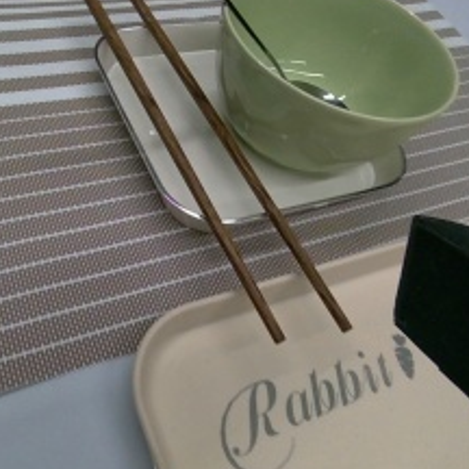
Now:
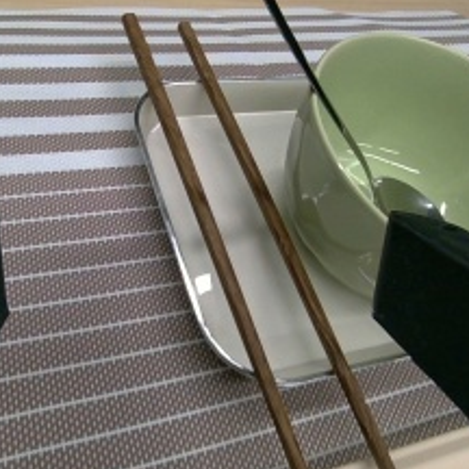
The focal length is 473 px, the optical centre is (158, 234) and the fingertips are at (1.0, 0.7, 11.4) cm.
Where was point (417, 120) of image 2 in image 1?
[317, 35]
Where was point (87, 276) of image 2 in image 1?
[70, 172]
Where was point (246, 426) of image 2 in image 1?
[205, 266]
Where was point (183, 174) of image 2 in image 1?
[137, 89]
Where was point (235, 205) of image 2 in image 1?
[183, 114]
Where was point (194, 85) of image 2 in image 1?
[140, 29]
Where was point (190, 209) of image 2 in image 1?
[145, 113]
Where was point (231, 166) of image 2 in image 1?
[178, 88]
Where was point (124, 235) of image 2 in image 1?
[96, 143]
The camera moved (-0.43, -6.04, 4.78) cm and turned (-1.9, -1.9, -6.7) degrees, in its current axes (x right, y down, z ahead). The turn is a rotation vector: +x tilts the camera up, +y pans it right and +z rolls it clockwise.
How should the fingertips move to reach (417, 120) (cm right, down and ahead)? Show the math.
Match in image 1: (317, 35)
Lens distortion: small
Corrected for the turn = (317, 35) rotated by (1.9, 1.9, 6.7) degrees = (361, 35)
Parallax in y = 35 − 120 = -85 px
Pixels from centre = 35 − 234 = -199 px
Depth = (focal length × move down − pixels from centre × move ahead) ÷ parallax = (473 × (-6.04) − (-199) × 4.78) ÷ (-85) = (-2856.92 − (-951.22)) ÷ (-85) = -1905.7 ÷ (-85) = 22.4 cm
Right of the camera = (x − centre x) × depth ÷ focal length = (417 − 158) × 22.4 ÷ 473 = 12.3 cm
Down from the camera = (y − centre y) × depth ÷ focal length = (120 − 234) × 22.4 ÷ 473 = -5.4 cm
Offset = (right, down, depth) − fingertips = (12.3, -5.4, 22.4) − (1.0, 0.7, 11.4) = (11.3, -6.1, 11.0) cm
If I closed now, would that point be between the fingertips? no
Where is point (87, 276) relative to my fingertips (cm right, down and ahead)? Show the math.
Match in image 1: (70, 172)
Lens distortion: small
Corrected for the turn = (70, 172) rotated by (1.9, 1.9, 6.7) degrees = (94, 147)
Parallax in y = 147 − 276 = -129 px
Pixels from centre = 147 − 234 = -87 px
Depth = (focal length × move down − pixels from centre × move ahead) ÷ parallax = (473 × (-6.04) − (-87) × 4.78) ÷ (-129) = (-2856.92 − (-415.86)) ÷ (-129) = -2441.06 ÷ (-129) = 18.9 cm
Right of the camera = (x − centre x) × depth ÷ focal length = (87 − 158) × 18.9 ÷ 473 = -2.8 cm
Down from the camera = (y − centre y) × depth ÷ focal length = (276 − 234) × 18.9 ÷ 473 = 1.7 cm
Offset = (right, down, depth) − fingertips = (-2.8, 1.7, 18.9) − (1.0, 0.7, 11.4) = (-3.8, 1.0, 7.5) cm
If I closed now, would that point be between the fingertips? no
